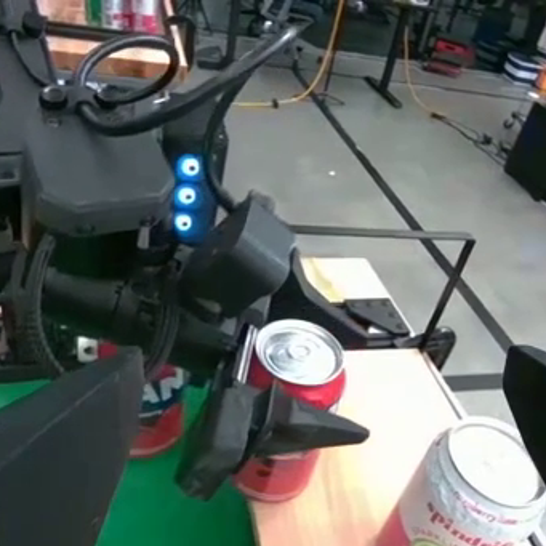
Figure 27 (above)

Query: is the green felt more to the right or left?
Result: Left.
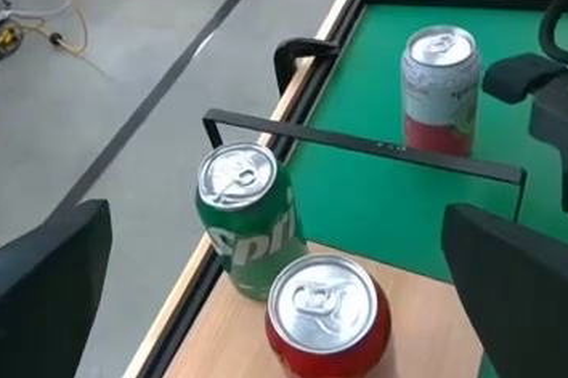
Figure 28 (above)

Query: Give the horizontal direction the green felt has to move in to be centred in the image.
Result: Left.
